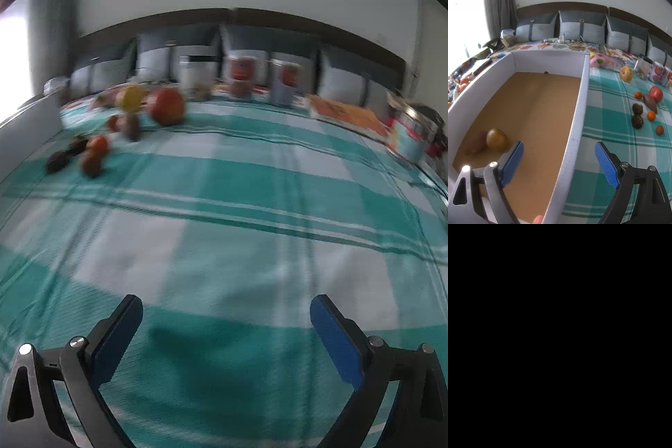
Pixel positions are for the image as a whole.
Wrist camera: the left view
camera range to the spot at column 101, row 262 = 5.4 inches.
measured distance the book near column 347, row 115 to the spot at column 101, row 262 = 21.6 inches.
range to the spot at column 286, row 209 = 7.2 inches.
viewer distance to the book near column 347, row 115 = 15.6 inches.
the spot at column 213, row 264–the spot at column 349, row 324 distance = 3.7 inches.
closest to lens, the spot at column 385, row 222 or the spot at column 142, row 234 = The spot at column 142, row 234.
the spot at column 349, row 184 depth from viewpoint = 8.7 inches.
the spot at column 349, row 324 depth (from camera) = 2.9 inches.
